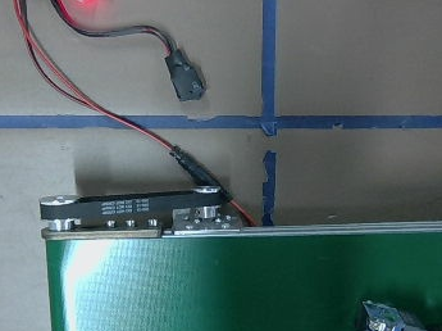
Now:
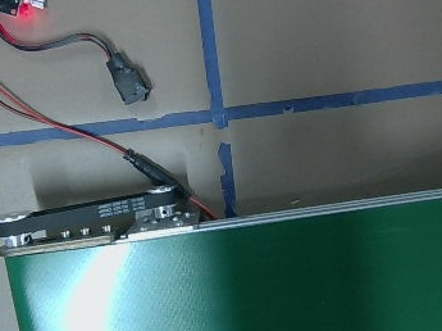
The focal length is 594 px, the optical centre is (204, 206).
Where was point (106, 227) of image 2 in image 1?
[152, 221]
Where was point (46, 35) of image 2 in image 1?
[108, 22]
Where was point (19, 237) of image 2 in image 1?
[64, 222]
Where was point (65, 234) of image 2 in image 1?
[110, 223]
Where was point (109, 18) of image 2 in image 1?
[173, 14]
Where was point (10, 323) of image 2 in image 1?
[32, 307]
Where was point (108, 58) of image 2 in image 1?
[167, 53]
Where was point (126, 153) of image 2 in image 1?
[172, 149]
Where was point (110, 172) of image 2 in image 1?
[153, 166]
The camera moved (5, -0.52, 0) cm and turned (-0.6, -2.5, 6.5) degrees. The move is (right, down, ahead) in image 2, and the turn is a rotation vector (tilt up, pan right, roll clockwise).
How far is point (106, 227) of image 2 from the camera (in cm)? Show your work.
Same point in image 1: (152, 221)
Lens distortion: small
Corrected for the turn = (152, 221) rotated by (0.6, 2.5, -6.5) degrees = (180, 219)
Shift in x = 180 - 106 = 74 px
Pixels from centre = 180 - 204 = -24 px
Depth = (focal length * move right - pixels from centre * move ahead) / shift = (594 * 5 - (-24) * 0) / 74 = (2970 - 0) / 74 = 2970 / 74 = 40.1 cm
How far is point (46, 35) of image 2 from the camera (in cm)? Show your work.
Same point in image 1: (108, 22)
Lens distortion: small
Corrected for the turn = (108, 22) rotated by (0.6, 2.5, -6.5) degrees = (114, 27)
Shift in x = 114 - 46 = 68 px
Pixels from centre = 114 - 204 = -90 px
Depth = (focal length * move right - pixels from centre * move ahead) / shift = (594 * 5 - (-90) * 0) / 68 = (2970 - 0) / 68 = 2970 / 68 = 43.7 cm
